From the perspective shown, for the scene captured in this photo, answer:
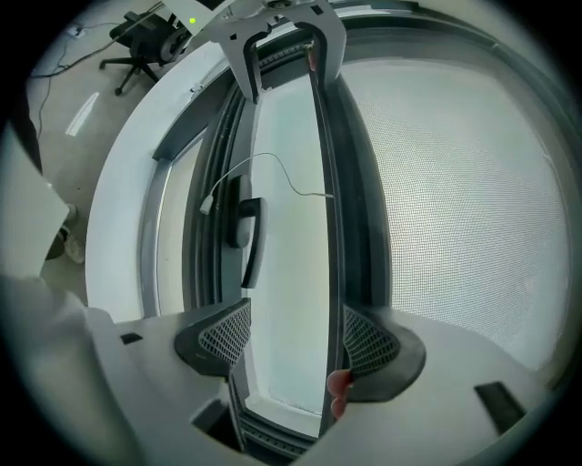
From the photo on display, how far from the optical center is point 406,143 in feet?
0.456

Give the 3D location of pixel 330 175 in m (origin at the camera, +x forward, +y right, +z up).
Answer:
(0.099, 0.028, 0.046)

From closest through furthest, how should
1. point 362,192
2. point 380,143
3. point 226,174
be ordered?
point 362,192
point 380,143
point 226,174

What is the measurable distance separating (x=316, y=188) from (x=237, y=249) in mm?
151

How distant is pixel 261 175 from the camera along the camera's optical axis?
0.236 m

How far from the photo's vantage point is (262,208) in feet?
0.597

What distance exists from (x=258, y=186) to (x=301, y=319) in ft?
0.750

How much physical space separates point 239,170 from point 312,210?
15.0cm

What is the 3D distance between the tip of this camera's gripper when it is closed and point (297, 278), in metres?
0.080

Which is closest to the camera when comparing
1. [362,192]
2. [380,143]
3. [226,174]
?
[362,192]

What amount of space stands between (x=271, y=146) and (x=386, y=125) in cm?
20.3

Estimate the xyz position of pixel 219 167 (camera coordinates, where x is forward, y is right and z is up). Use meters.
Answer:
(0.194, -0.121, 0.107)

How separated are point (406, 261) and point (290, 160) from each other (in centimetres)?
22.3

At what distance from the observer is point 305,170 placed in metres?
0.200

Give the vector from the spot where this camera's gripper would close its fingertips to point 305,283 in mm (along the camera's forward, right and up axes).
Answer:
(73, 22, -14)

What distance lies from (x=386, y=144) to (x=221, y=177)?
253mm

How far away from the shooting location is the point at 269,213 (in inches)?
8.50

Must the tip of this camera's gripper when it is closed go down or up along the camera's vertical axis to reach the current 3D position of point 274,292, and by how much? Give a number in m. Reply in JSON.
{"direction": "down", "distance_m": 0.036}

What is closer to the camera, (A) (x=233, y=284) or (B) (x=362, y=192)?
(B) (x=362, y=192)

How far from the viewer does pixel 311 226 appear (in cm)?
18.5

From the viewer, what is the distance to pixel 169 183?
554mm

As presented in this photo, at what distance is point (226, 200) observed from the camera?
0.645 feet

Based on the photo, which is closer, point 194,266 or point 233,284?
point 194,266

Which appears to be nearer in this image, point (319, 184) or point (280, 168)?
point (319, 184)

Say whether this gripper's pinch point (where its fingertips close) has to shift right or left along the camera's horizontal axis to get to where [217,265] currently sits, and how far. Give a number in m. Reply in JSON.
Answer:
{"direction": "left", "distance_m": 0.102}

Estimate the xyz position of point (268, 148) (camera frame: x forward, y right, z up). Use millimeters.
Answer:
(239, -49, 166)

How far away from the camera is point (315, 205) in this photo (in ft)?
0.612
